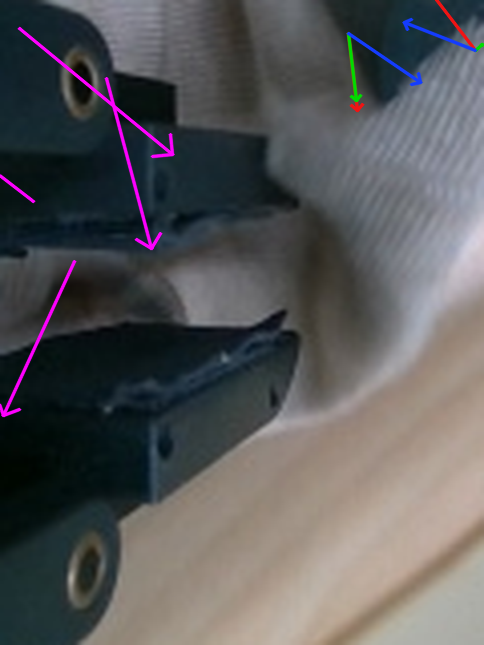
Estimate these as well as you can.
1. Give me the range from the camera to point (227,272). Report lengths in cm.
10.0 cm
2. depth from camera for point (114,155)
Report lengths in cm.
6.3 cm
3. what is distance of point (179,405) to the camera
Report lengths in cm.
7.1 cm
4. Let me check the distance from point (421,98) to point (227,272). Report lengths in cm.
3.3 cm
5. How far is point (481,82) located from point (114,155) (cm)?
3.3 cm
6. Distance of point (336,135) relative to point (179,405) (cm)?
3.0 cm
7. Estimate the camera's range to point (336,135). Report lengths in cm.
8.1 cm
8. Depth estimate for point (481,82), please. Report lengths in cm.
7.3 cm
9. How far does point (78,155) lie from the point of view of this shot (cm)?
6.4 cm
